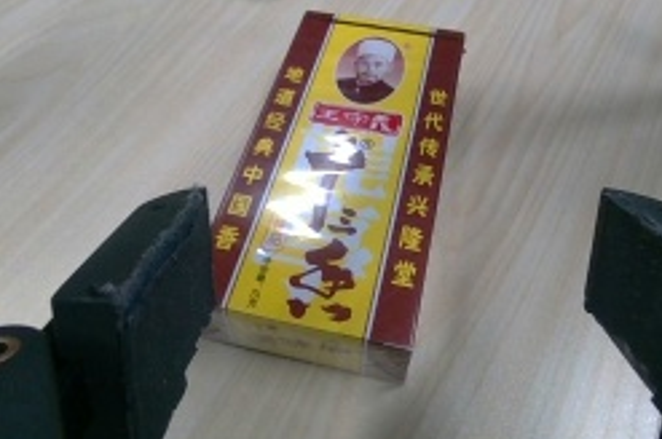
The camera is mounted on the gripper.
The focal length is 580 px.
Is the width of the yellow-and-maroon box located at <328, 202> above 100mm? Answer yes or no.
no
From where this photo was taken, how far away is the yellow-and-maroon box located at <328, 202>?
Estimated at 6.4in.
